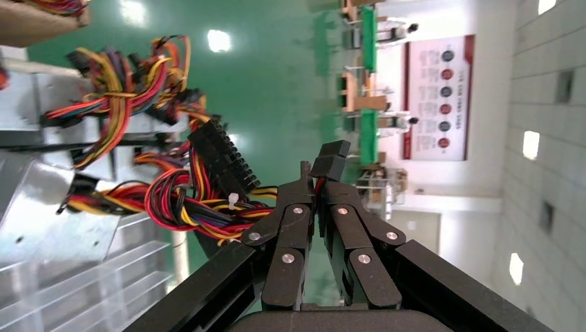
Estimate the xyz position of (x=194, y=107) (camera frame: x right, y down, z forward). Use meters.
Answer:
(-0.165, -0.101, 0.495)

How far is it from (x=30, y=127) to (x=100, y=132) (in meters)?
0.072

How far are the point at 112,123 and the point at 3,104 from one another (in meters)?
0.099

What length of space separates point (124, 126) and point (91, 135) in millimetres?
47

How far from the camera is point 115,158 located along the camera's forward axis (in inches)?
16.71

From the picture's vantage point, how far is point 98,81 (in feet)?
1.251

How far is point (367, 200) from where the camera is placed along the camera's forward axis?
6249 mm

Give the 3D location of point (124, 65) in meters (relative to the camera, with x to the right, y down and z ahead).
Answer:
(-0.207, -0.126, 0.363)

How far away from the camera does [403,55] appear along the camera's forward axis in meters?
6.307

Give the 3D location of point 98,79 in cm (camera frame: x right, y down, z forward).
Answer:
(-24.9, -11.4, 37.8)

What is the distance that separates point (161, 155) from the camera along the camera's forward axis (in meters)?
0.473

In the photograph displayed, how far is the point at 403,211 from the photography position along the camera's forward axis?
6559 millimetres

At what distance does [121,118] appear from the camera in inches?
14.78

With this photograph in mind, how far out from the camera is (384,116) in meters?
6.161

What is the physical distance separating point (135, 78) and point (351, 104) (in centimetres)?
574.4

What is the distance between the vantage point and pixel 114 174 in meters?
0.424
